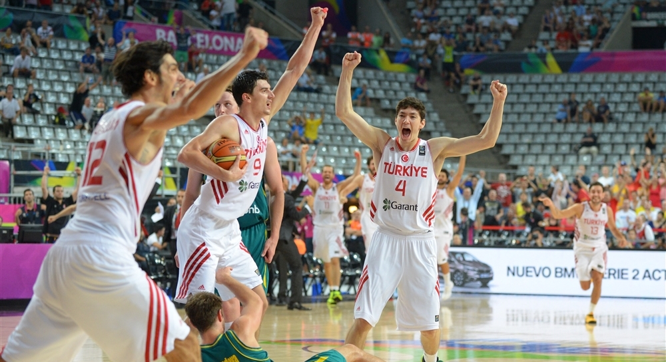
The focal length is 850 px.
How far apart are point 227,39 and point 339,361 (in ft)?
68.1

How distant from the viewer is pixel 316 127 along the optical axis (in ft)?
77.6

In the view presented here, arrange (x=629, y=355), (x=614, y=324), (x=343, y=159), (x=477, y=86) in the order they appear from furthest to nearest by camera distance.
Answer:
1. (x=477, y=86)
2. (x=343, y=159)
3. (x=614, y=324)
4. (x=629, y=355)

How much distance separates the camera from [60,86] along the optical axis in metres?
20.5

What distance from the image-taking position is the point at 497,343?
9625mm

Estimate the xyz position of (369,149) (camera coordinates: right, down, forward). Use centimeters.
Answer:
(108, -94, 2512)

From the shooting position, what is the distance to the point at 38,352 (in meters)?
4.07

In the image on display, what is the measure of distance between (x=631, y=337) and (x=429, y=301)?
481cm

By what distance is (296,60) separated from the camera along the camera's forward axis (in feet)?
21.6

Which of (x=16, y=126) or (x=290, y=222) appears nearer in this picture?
(x=290, y=222)

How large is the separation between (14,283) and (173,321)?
363 inches

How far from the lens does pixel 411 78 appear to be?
29578 millimetres

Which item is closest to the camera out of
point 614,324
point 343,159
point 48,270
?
point 48,270

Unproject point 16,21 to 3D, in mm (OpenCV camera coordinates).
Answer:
(-7818, -3946, 20969)

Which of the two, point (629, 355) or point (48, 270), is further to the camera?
point (629, 355)

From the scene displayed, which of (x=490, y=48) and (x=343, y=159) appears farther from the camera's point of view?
(x=490, y=48)

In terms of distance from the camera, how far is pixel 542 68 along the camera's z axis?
28219 mm

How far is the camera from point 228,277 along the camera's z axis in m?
5.82

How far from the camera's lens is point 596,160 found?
24375 millimetres

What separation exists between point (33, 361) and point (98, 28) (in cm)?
1898

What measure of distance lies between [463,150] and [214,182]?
211 centimetres

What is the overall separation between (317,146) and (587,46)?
36.2ft

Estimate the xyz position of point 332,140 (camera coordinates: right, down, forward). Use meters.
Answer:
(-0.03, -1.18, 24.44)
